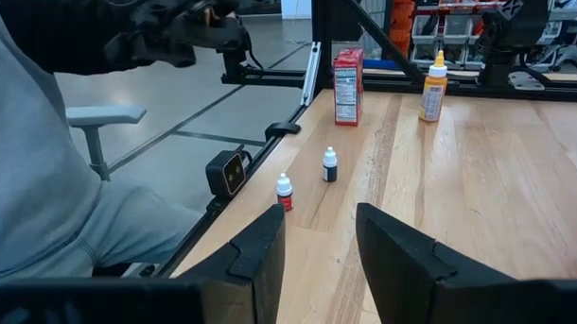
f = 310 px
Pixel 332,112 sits 618 mm from the camera.
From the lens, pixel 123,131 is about 2650 mm away.
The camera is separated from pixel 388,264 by 78 mm.
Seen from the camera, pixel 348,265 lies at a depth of 299 mm.
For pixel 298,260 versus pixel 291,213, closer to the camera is pixel 298,260.
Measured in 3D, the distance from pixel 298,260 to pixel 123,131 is 2777 mm.
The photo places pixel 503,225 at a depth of 328 mm.
